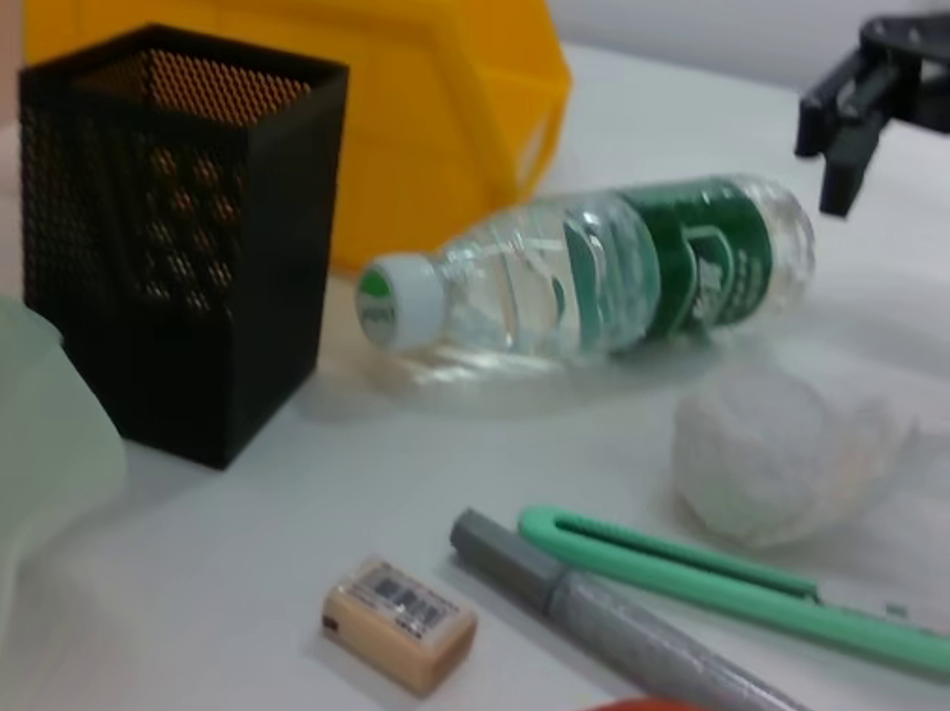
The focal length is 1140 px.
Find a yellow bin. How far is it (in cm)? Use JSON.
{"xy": [434, 15], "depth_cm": 40.1}
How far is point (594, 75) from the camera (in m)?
0.768
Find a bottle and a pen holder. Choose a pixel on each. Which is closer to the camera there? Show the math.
Bottle: pixel (584, 274), depth ≈ 38.3 cm
Pen holder: pixel (181, 151), depth ≈ 30.1 cm
Comparison: 30.1 < 38.3
Closer to the camera: pen holder
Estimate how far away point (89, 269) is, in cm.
32.9
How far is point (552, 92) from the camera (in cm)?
52.4
